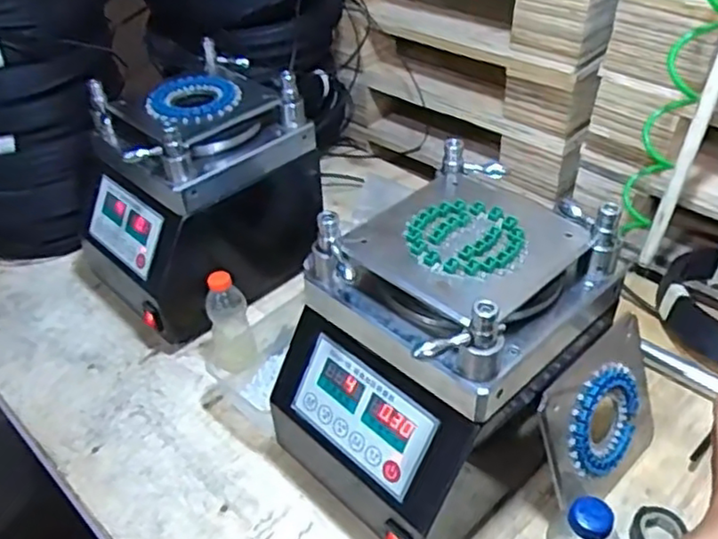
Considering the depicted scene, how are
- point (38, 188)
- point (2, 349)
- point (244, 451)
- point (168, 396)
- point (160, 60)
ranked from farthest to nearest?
point (160, 60) → point (38, 188) → point (2, 349) → point (168, 396) → point (244, 451)

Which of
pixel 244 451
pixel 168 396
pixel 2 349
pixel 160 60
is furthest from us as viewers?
pixel 160 60

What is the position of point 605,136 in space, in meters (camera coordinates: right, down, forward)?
(0.372, -0.200, 1.031)

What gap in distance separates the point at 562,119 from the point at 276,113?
0.491 metres

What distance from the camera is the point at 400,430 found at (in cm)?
58.6

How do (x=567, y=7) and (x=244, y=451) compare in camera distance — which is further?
(x=567, y=7)

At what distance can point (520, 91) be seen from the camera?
1129 millimetres

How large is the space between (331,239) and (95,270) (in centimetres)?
54.2

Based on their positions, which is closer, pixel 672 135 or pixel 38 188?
pixel 672 135

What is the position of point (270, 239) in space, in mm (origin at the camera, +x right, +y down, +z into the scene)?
(-139, -46, 1045)

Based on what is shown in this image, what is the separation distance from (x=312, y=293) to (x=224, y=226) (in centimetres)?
38.3

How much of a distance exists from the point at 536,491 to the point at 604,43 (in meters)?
0.658

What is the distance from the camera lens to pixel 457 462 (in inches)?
22.00

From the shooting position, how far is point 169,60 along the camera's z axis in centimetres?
123.5

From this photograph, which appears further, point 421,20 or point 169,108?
point 421,20

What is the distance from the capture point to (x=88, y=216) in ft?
3.075

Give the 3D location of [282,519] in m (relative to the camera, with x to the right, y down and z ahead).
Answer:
(-0.082, 0.269, 0.698)

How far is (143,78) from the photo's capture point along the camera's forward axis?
51.24 inches

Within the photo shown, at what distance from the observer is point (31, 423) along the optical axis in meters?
0.815

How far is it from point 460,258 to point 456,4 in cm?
92.3

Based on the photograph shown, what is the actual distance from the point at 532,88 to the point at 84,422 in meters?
0.845

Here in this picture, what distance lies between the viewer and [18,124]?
960mm

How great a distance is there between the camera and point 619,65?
0.975 meters
